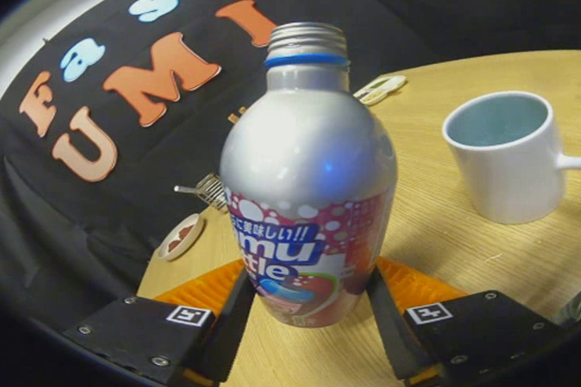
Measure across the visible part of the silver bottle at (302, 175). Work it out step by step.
Real span ≈ 6.1 cm
Endpoints: (227, 197), (393, 150)
Span in the image = √((393 − 227)² + (197 − 150)²) = 173 px
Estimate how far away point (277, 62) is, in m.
0.08
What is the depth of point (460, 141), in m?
0.16
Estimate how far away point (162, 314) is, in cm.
6.7
